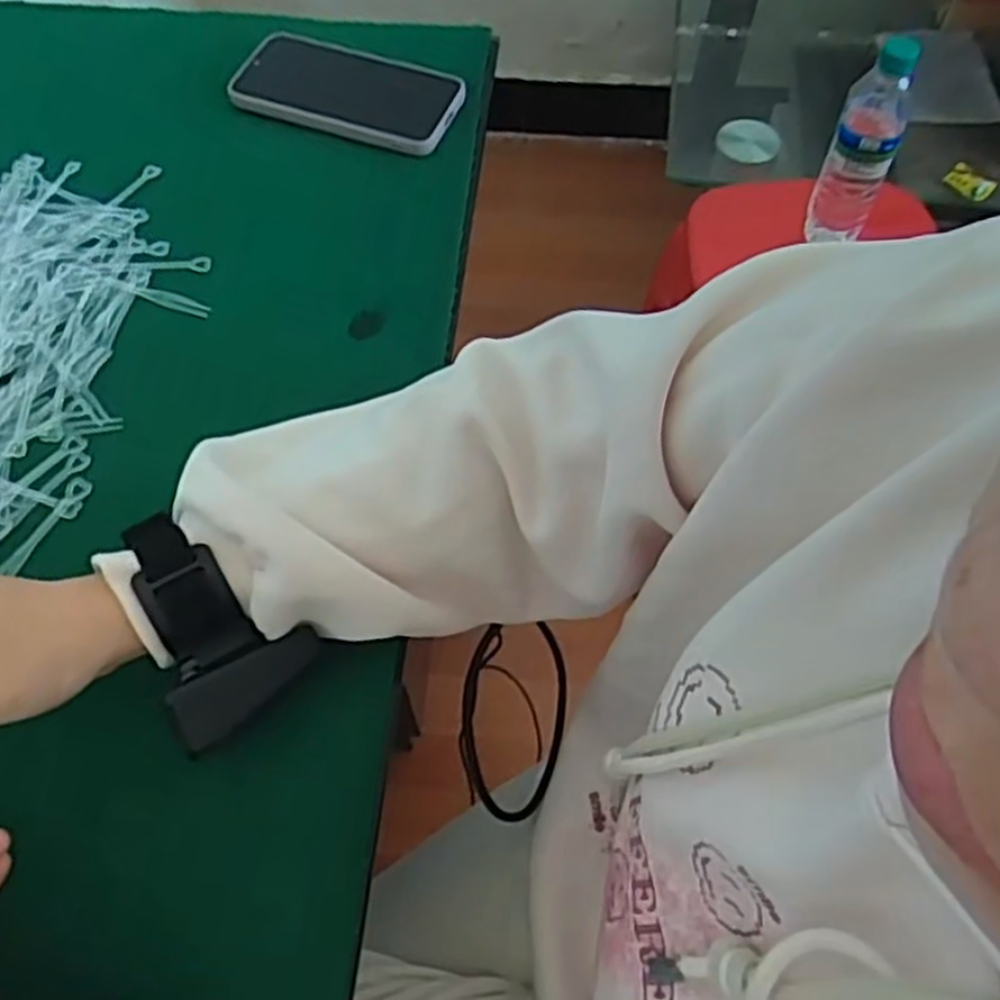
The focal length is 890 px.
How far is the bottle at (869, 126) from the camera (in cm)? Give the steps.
Endpoints: (905, 34), (830, 241)
True size ≈ 22.0 cm
Size in the image = √((905 − 830)² + (241 − 34)²) = 220 px
Distance from the camera = focal length × true size / size in the image = 890 × 22.0 / 220 = 89.0 cm
